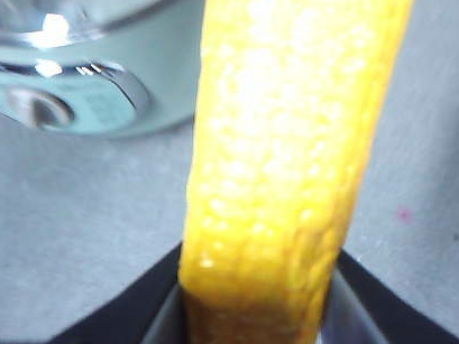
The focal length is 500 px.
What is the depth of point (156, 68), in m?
0.30
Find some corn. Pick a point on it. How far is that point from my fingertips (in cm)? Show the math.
Where the fingertips would meet: pixel (262, 251), depth ≈ 13.4 cm
Corn: pixel (287, 133), depth ≈ 10.5 cm
Forward = object depth - fingertip depth = 10.5 - 13.4 = -2.9 cm
Right of the fingertips ≈ 0.5 cm
Down from the fingertips ≈ -3.0 cm
Straight-line distance = √(forward² + right² + down²) = √((-2.9)² + 0.5² + (-3.0)²) = 4.2 cm
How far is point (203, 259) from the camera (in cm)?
11.7
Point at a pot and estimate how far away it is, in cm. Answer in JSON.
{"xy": [84, 54], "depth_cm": 27.6}
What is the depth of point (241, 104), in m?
0.10
